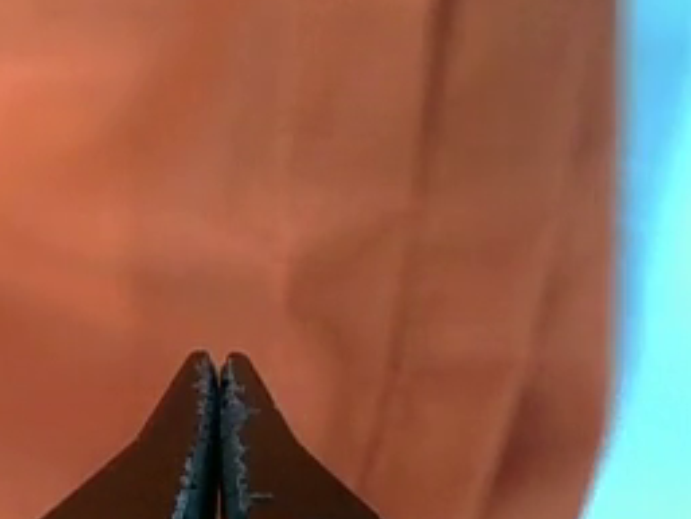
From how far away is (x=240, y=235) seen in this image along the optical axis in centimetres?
19.3

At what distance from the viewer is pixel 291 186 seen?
0.619 feet

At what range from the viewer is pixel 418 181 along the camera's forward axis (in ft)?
0.608

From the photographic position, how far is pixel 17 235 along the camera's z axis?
201mm

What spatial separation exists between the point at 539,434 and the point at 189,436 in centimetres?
9.7

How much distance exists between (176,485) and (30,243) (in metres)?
0.117

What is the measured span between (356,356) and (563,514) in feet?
0.157

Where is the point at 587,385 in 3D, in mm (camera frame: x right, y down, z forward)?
(43, 22, 188)

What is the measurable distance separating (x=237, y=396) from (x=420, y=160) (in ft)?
0.237

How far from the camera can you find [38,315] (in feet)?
0.678

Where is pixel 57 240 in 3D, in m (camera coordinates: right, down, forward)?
(-0.056, -0.004, 0.201)

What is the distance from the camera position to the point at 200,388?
0.131 m

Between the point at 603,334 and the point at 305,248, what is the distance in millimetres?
54

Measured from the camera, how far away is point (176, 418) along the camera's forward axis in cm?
12.0

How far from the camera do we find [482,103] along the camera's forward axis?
7.08 inches

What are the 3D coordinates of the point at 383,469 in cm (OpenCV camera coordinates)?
(0.8, 4.0, 20.0)

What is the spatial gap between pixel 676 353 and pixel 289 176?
7.2cm

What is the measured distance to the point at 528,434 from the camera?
194 millimetres
